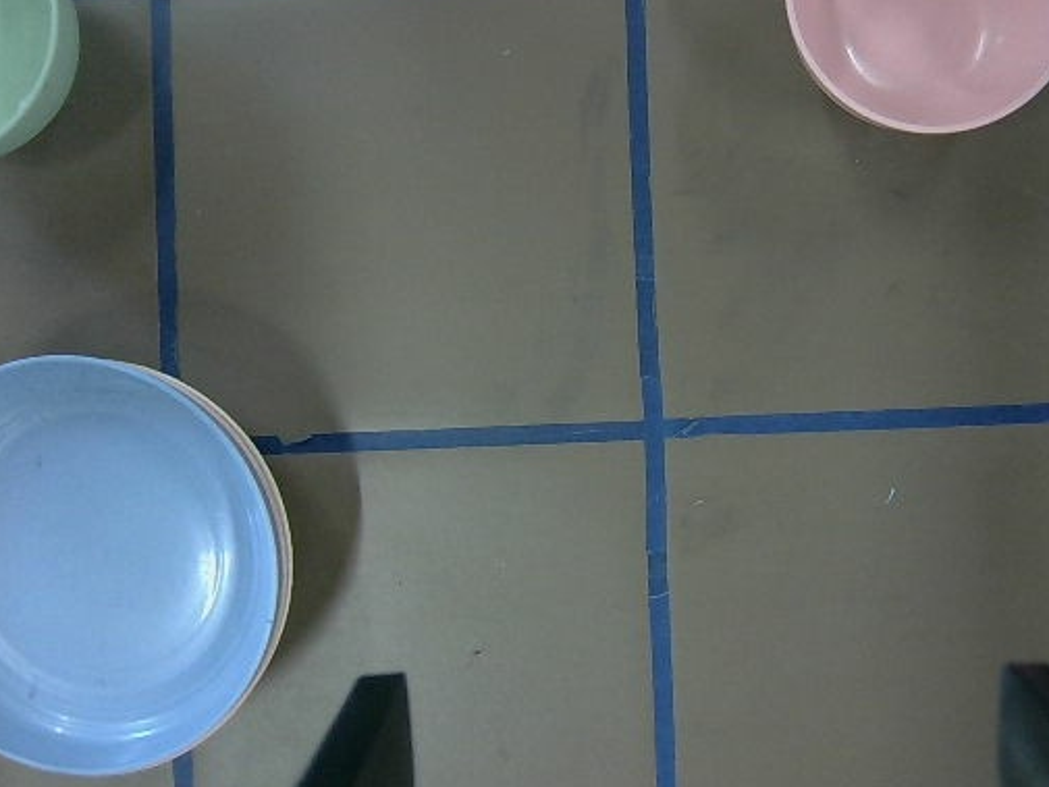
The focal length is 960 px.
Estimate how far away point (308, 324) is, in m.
0.494
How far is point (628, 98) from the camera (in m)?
0.495
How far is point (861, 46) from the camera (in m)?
0.489
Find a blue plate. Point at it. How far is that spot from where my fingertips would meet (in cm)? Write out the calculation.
Where the fingertips would meet: pixel (700, 696), depth ~ 16.0 cm
Blue plate: pixel (127, 565), depth ~ 48.5 cm
Forward = object depth - fingertip depth = 48.5 - 16.0 = 32.5 cm
Right of the fingertips ~ -26.8 cm
Down from the fingertips ~ 5.7 cm
Straight-line distance = sqrt(forward**2 + right**2 + down**2) = sqrt(32.5**2 + (-26.8)**2 + 5.7**2) = 42.5 cm
